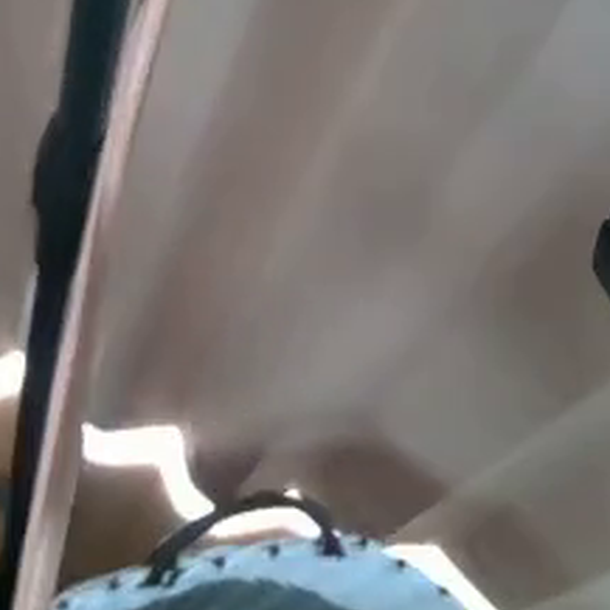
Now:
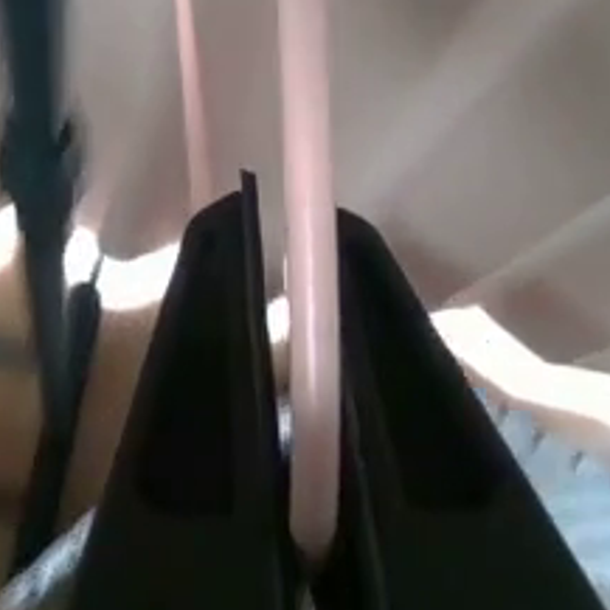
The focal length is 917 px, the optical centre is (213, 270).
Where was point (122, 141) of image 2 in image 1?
[131, 291]
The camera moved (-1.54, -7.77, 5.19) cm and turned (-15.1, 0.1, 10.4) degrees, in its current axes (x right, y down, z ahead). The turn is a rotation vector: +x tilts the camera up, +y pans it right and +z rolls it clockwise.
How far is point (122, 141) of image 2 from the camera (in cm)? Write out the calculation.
Match in image 1: (131, 291)
Lens distortion: small
With the camera's turn undone = (131, 291) rotated by (15.1, -0.1, -10.4) degrees = (110, 62)
Disparity in y = 62 − 141 = -79 px
Pixels from centre = 62 − 270 = -208 px
Depth = (focal length × move down − pixels from centre × move ahead) / disparity = (917 × (-7.77) − (-208) × 5.19) / (-79) = (-7125.09 − (-1079.52)) / (-79) = -6045.57 / (-79) = 76.5 cm
